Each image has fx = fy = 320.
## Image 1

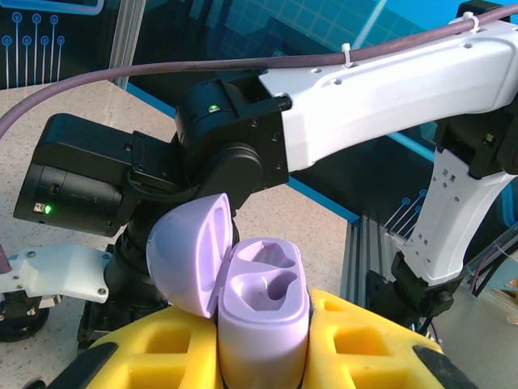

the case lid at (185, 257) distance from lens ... 0.069 meters
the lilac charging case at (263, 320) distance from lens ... 0.063 meters
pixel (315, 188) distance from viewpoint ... 0.809 meters
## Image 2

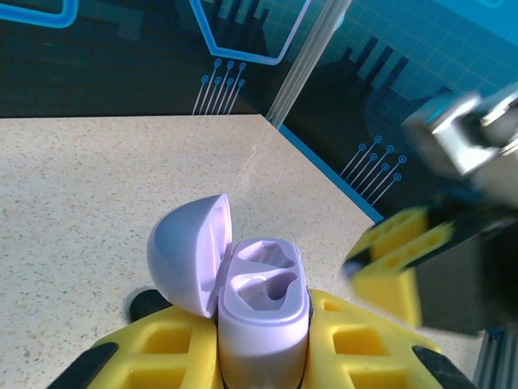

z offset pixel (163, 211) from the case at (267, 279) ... 0.384 meters
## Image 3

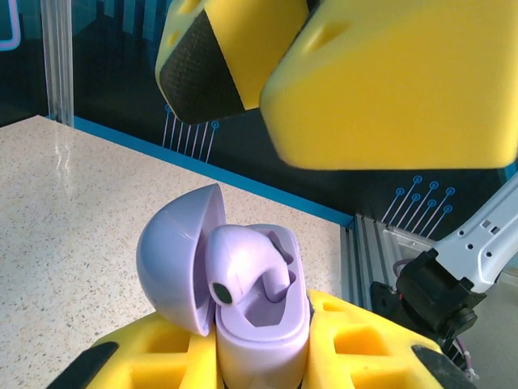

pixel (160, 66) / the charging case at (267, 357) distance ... 0.072 meters
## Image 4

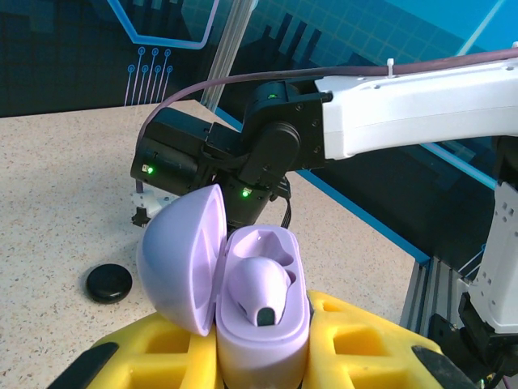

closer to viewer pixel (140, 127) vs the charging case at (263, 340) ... the charging case at (263, 340)
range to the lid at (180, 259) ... 0.062 meters
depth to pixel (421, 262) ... 0.721 meters
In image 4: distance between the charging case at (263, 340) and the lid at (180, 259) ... 0.022 meters
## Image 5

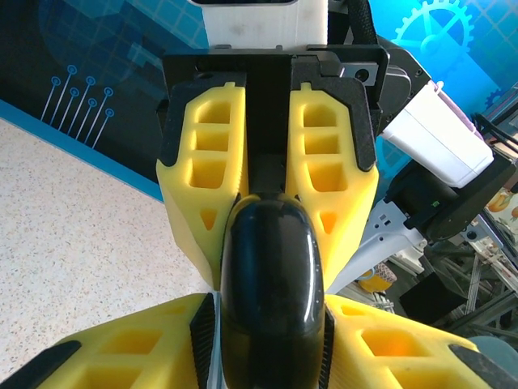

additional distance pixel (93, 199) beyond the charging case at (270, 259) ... 0.508 meters
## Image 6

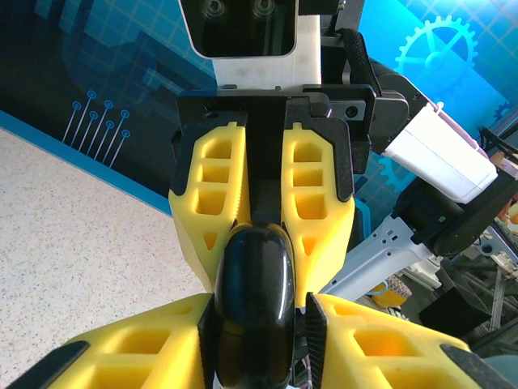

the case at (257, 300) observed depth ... 0.071 meters
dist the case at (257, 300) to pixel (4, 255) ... 0.508 meters
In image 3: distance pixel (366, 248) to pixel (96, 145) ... 0.593 meters
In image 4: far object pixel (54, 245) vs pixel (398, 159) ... pixel (398, 159)
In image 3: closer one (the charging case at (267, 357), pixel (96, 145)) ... the charging case at (267, 357)
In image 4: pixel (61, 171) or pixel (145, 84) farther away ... pixel (145, 84)
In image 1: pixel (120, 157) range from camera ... 0.190 meters
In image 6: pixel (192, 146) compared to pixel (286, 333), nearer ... pixel (286, 333)
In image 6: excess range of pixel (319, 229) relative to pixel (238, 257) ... 0.028 meters
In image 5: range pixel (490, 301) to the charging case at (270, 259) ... 4.115 meters
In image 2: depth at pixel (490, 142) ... 0.160 meters
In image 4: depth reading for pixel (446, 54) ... 0.641 meters
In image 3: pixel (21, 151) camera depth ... 0.571 meters
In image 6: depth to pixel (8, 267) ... 0.424 meters
